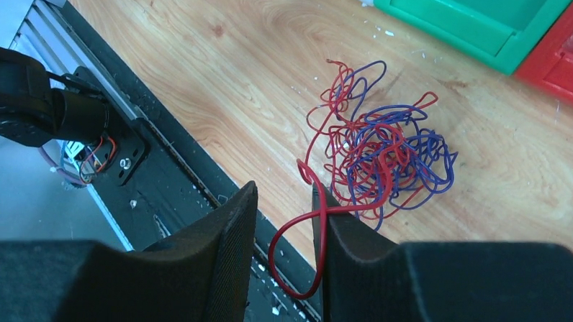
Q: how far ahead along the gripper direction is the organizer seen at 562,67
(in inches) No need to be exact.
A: 3 inches
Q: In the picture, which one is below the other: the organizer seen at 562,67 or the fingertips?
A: the fingertips
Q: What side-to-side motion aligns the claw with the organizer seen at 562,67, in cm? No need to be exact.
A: right 17 centimeters
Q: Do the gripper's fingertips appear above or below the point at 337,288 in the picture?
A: above
